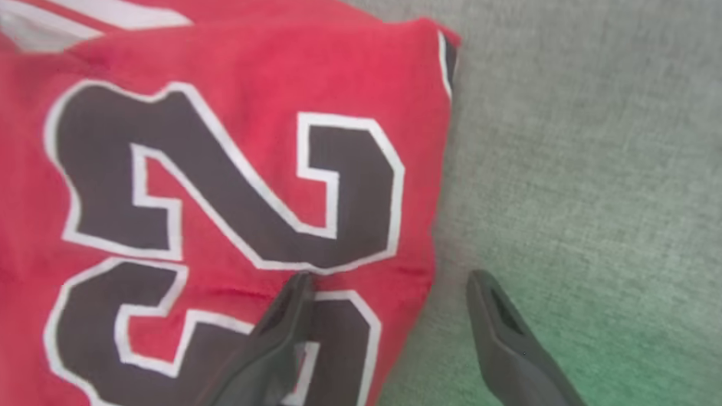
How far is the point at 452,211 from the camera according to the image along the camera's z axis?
0.350 feet

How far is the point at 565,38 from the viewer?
10.4 cm

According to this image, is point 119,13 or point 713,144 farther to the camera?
point 119,13

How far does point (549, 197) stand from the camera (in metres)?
0.099

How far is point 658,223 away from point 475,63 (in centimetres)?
6.5

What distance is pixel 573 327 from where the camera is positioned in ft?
0.307

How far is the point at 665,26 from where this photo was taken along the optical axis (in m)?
0.096

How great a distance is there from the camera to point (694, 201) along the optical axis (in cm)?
8.9

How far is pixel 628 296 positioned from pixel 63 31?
0.642ft

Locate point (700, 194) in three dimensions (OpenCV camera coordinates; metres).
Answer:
(0.084, -0.002, 0.088)

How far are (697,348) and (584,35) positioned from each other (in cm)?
8.6

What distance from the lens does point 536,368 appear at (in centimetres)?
6.9

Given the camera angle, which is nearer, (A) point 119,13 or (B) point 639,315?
(B) point 639,315

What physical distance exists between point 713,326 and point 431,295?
68mm

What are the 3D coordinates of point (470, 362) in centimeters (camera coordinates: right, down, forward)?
(3.0, 4.3, 10.1)

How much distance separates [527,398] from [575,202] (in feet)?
0.178

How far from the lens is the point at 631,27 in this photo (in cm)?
9.9

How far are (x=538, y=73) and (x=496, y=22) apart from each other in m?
0.020

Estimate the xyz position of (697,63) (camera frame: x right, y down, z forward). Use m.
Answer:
(0.087, -0.036, 0.093)

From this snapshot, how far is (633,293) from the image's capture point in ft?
0.296

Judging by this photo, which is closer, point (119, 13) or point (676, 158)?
point (676, 158)
